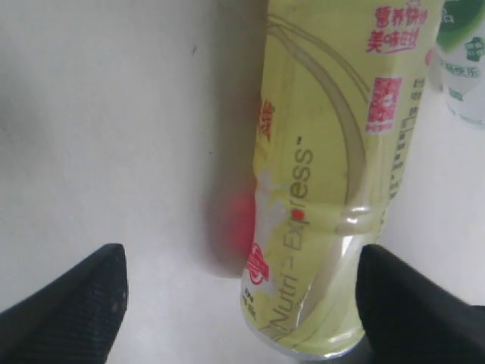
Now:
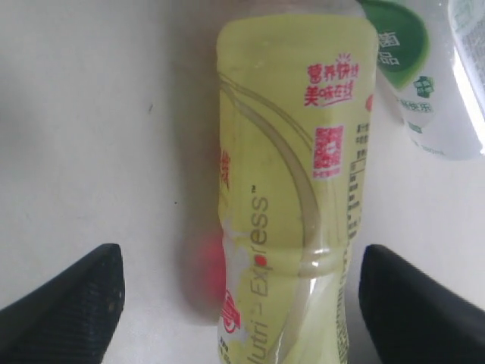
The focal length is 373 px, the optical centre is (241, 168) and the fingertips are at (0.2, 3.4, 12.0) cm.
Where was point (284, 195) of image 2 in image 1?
[331, 148]
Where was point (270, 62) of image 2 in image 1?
[334, 2]
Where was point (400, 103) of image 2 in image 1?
[444, 67]
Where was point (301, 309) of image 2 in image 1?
[333, 266]
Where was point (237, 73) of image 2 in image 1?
[295, 14]
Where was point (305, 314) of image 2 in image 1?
[337, 270]
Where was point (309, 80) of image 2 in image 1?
[375, 23]
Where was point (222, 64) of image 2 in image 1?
[276, 5]
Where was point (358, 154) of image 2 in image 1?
[410, 111]
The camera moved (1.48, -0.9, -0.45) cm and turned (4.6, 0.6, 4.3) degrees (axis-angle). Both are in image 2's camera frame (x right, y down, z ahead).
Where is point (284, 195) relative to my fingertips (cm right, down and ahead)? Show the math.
Same point in image 1: (331, 148)
Lens distortion: small
Corrected for the turn = (331, 148) rotated by (-4.6, -0.6, -4.3) degrees = (326, 171)
Shift in x = 326 - 284 = 42 px
Pixels from centre = 326 - 241 = 85 px
Depth = (focal length · move right - pixels from centre · move ahead) / shift = (373 · 1.48 - 85 · (-0.45)) / 42 = (552.04 - (-38.25)) / 42 = 590.29 / 42 = 14.1 cm
Right of the camera = (x - centre x) · depth / focal length = (284 - 241) · 14.1 / 373 = 1.6 cm
Down from the camera = (y - centre y) · depth / focal length = (195 - 168) · 14.1 / 373 = 1.0 cm
From the fingertips = (right, down, depth) - fingertips = (1.6, 1.0, 14.1) - (0.2, 3.4, 12.0) = (1.4, -2.4, 2.1) cm
Would the fingertips close on that exact spot? no
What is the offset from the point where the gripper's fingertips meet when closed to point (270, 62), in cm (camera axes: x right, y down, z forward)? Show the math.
Same point in image 1: (334, 2)
Lens distortion: small
Corrected for the turn = (334, 2) rotated by (-4.6, -0.6, -4.3) degrees = (316, 31)
Shift in x = 316 - 270 = 46 px
Pixels from centre = 316 - 241 = 75 px
Depth = (focal length · move right - pixels from centre · move ahead) / shift = (373 · 1.48 - 75 · (-0.45)) / 46 = (552.04 - (-33.75)) / 46 = 585.79 / 46 = 12.7 cm
Right of the camera = (x - centre x) · depth / focal length = (270 - 241) · 12.7 / 373 = 1.0 cm
Down from the camera = (y - centre y) · depth / focal length = (62 - 168) · 12.7 / 373 = -3.6 cm
From the fingertips = (right, down, depth) - fingertips = (1.0, -3.6, 12.7) - (0.2, 3.4, 12.0) = (0.8, -7.0, 0.7) cm
Would the fingertips close on that exact spot? no
